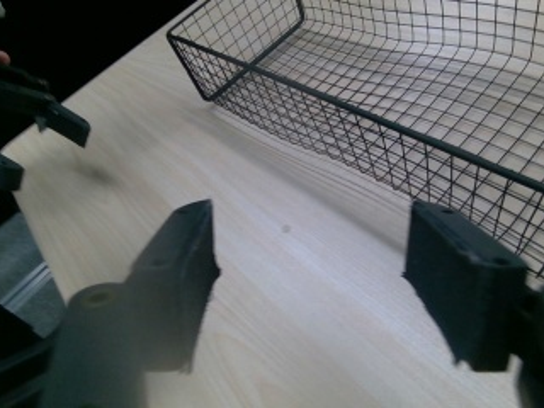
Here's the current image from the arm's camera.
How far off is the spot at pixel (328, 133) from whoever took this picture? 29.5 cm
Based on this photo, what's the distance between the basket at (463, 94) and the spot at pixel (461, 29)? 7.7 cm
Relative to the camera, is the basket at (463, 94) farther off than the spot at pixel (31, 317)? no
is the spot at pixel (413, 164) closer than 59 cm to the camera yes
